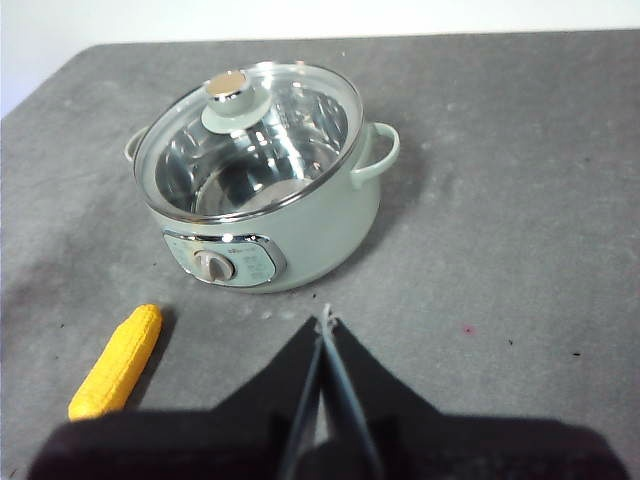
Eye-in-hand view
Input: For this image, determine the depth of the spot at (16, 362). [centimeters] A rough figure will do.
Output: 50 cm.
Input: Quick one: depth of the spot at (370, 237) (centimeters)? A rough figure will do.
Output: 51 cm.
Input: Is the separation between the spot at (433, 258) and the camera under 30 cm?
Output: No.
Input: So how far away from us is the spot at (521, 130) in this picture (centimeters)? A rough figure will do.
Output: 57 cm.
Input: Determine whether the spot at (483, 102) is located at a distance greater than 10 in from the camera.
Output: Yes.
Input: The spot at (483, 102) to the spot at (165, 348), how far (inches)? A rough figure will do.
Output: 20 in.
